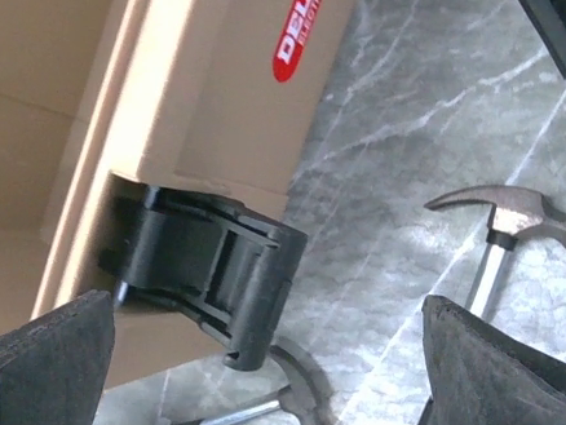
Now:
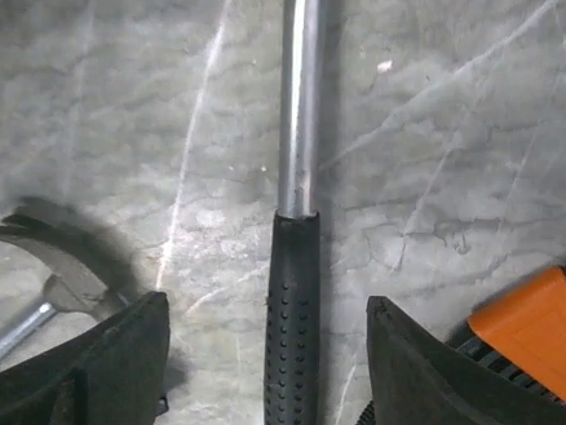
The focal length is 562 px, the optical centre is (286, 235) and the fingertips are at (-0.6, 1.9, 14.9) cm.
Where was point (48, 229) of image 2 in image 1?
[292, 358]
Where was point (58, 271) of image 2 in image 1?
[292, 384]
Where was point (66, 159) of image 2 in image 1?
[319, 326]
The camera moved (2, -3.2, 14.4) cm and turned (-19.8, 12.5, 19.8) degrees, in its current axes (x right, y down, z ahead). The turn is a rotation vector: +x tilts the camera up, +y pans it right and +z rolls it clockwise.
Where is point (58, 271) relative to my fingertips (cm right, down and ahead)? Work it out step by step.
Match in image 1: (292, 384)
Lens distortion: small
Without the rotation = (292, 384) rotated by (19.8, -12.5, -19.8) degrees = (187, 201)
Disparity in x = 187 - 58 = 129 px
Pixels from centre = 187 - 286 = -99 px
Depth = (focal length * move right - pixels from centre * move ahead) / disparity = (562 * 2 - (-99) * 14.4) / 129 = (1124 - (-1425.6)) / 129 = 2549.6 / 129 = 19.8 cm
Right of the camera = (x - centre x) * depth / focal length = (58 - 286) * 19.8 / 562 = -8.0 cm
Down from the camera = (y - centre y) * depth / focal length = (271 - 235) * 19.8 / 562 = 1.3 cm
Offset = (right, down, depth) - fingertips = (-8.0, 1.3, 19.8) - (-0.6, 1.9, 14.9) = (-7.4, -0.6, 4.9) cm
Would the fingertips close on that exact spot? no
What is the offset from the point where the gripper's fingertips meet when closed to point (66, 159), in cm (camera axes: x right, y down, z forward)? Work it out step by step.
Match in image 1: (319, 326)
Lens distortion: small
Without the rotation = (319, 326) rotated by (19.8, -12.5, -19.8) degrees = (192, 138)
Disparity in x = 192 - 66 = 126 px
Pixels from centre = 192 - 286 = -94 px
Depth = (focal length * move right - pixels from centre * move ahead) / disparity = (562 * 2 - (-94) * 14.4) / 126 = (1124 - (-1353.6)) / 126 = 2477.6 / 126 = 19.7 cm
Right of the camera = (x - centre x) * depth / focal length = (66 - 286) * 19.7 / 562 = -7.7 cm
Down from the camera = (y - centre y) * depth / focal length = (159 - 235) * 19.7 / 562 = -2.7 cm
Offset = (right, down, depth) - fingertips = (-7.7, -2.7, 19.7) - (-0.6, 1.9, 14.9) = (-7.1, -4.6, 4.8) cm
Would the fingertips close on that exact spot? no
